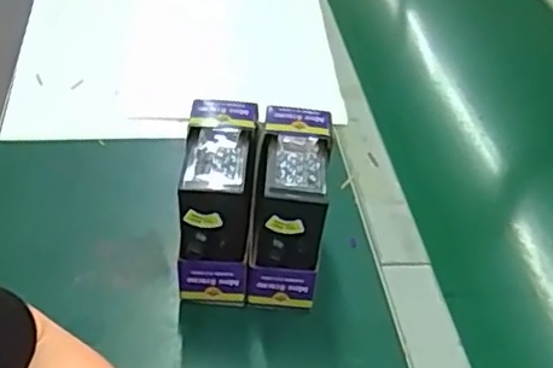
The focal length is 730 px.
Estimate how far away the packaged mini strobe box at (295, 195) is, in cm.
50.0
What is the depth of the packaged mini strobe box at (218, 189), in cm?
50.3
